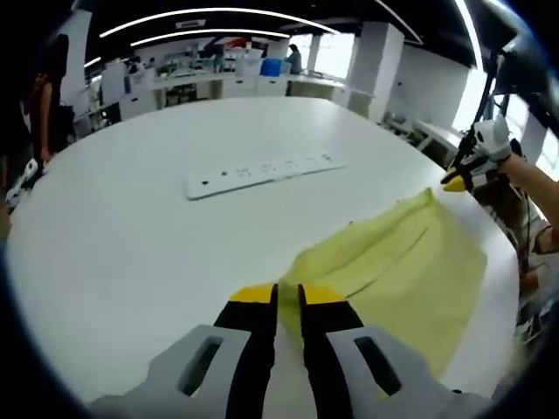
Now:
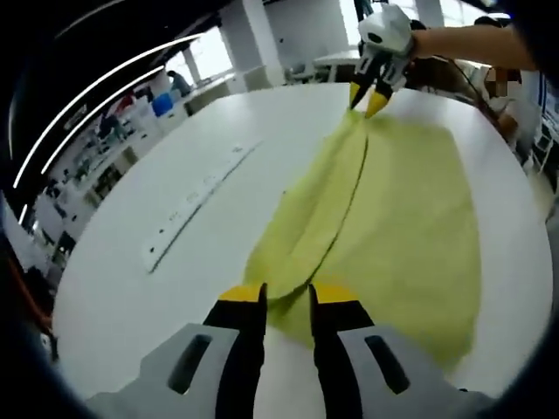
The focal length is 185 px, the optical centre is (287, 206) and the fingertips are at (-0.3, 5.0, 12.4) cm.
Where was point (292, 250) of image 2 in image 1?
[331, 272]
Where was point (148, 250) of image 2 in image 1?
[200, 181]
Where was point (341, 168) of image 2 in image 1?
[401, 233]
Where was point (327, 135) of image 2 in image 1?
[402, 200]
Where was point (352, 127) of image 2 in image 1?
[424, 205]
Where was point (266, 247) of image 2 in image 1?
[311, 257]
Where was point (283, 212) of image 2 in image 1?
[341, 237]
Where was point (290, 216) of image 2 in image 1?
[344, 244]
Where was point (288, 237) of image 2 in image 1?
[332, 260]
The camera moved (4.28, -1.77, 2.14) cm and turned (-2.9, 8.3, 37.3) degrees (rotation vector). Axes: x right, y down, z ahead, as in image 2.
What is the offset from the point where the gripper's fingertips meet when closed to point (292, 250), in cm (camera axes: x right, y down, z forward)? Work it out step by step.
Same point in image 1: (331, 272)
Lens distortion: too large to triangulate
Estimated depth ≈ 15.9 cm
Right of the camera = (x − centre x) × depth / focal length = (292 − 287) × 15.9 / 185 = 0.4 cm
Down from the camera = (y − centre y) × depth / focal length = (250 − 206) × 15.9 / 185 = 3.8 cm
From the fingertips = (right, down, depth) − fingertips = (0.4, 3.8, 15.9) − (-0.3, 5.0, 12.4) = (0.7, -1.2, 3.5) cm
Is that point where the fingertips would close? no
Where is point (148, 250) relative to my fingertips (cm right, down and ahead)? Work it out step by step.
Same point in image 1: (200, 181)
Lens distortion: too large to triangulate
Estimated depth ≈ 21.3 cm
Right of the camera ≈ -20.6 cm
Down from the camera ≈ 6.7 cm
From the fingertips = (right, down, depth) − fingertips = (-20.6, 6.7, 21.3) − (-0.3, 5.0, 12.4) = (-20.3, 1.7, 8.9) cm
Is that point where the fingertips would close? no
